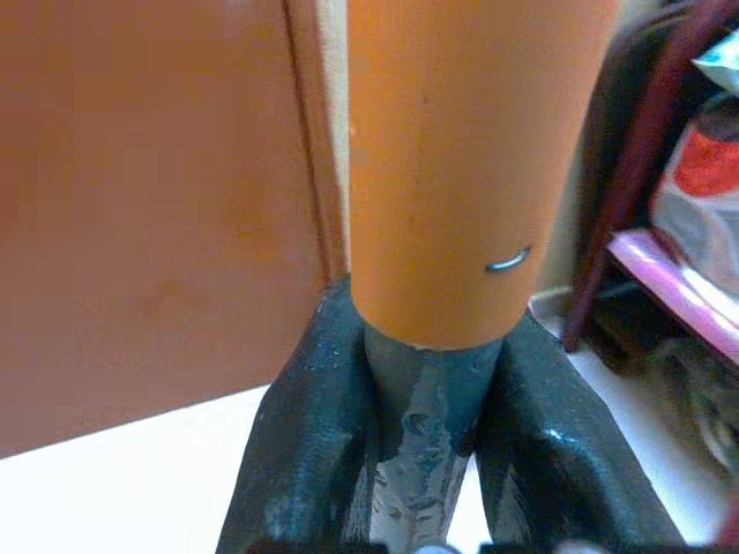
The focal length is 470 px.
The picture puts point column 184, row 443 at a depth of 86.3 cm.
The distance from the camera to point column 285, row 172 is 75.5 cm.
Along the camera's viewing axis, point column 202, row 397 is 102.1 cm out.
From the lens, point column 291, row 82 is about 66.3 cm away.
